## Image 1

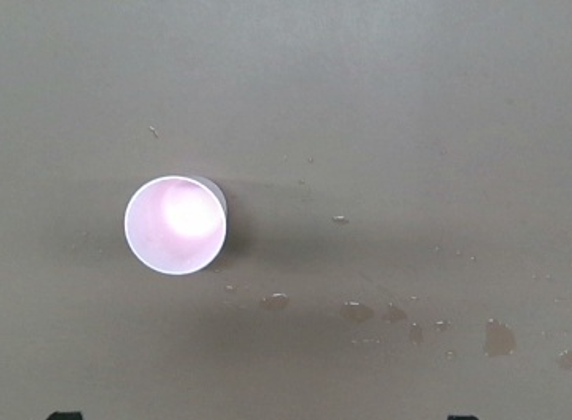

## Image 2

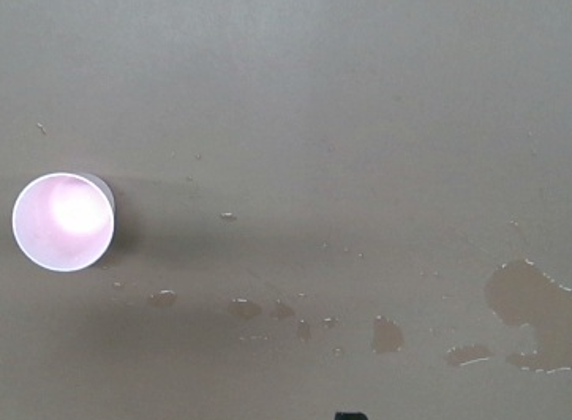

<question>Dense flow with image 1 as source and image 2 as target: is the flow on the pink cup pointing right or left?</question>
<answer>left</answer>
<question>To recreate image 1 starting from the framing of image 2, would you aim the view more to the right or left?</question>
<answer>left</answer>
